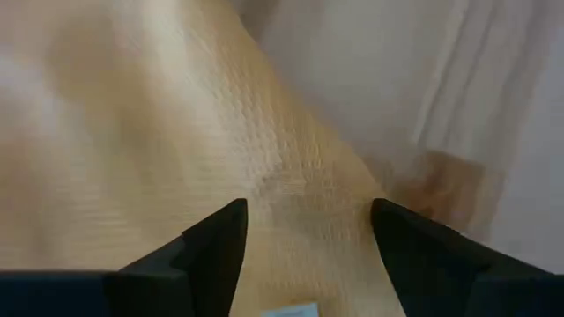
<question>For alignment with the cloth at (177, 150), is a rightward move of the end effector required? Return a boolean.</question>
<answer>false</answer>
